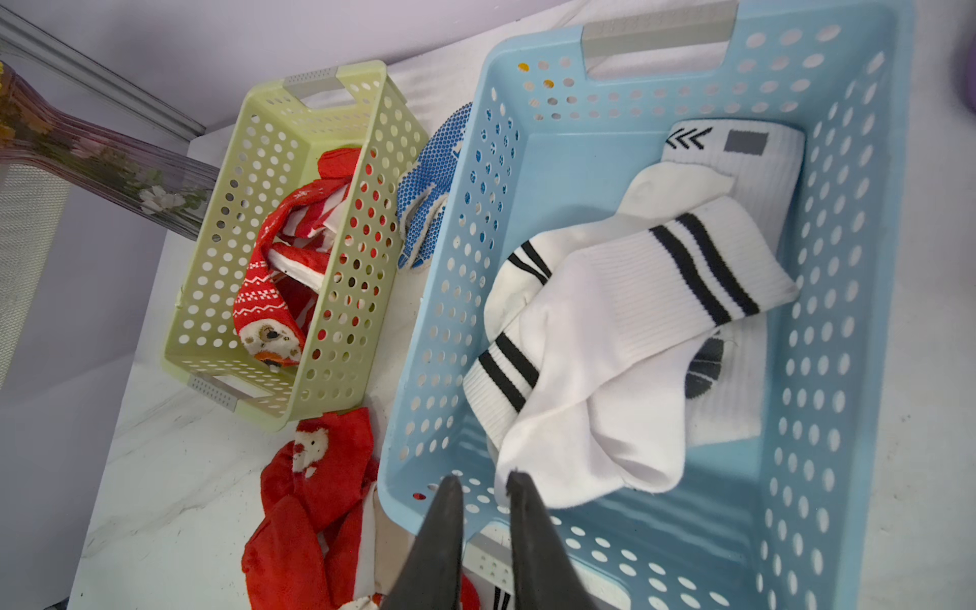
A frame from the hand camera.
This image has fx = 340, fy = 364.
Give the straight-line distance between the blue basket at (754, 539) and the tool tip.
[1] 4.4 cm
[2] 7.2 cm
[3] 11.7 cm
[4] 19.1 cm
[4] 19.1 cm
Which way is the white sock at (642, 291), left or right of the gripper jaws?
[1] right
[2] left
[1] right
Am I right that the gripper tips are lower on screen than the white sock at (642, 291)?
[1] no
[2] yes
[2] yes
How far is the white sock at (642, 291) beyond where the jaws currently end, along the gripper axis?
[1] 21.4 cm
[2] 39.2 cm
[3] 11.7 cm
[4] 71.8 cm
[3] 11.7 cm
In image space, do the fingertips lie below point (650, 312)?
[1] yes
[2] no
[1] yes
